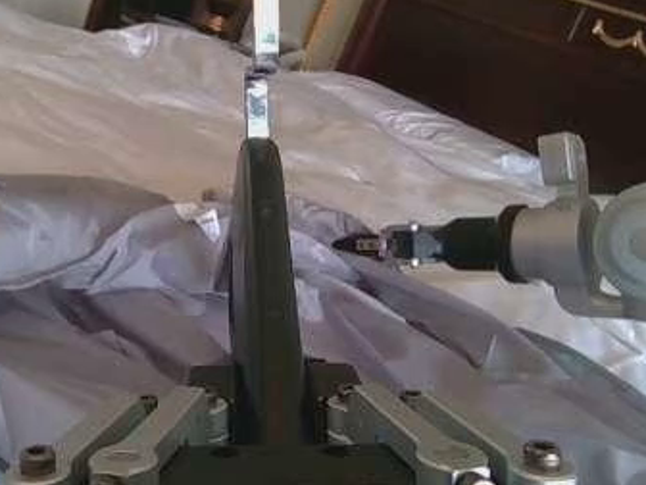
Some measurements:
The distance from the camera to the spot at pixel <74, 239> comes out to 0.42 m.
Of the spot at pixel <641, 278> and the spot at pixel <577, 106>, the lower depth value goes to the spot at pixel <641, 278>.
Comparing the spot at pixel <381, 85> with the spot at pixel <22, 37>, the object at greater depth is the spot at pixel <381, 85>.
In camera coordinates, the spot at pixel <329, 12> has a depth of 2.78 m.
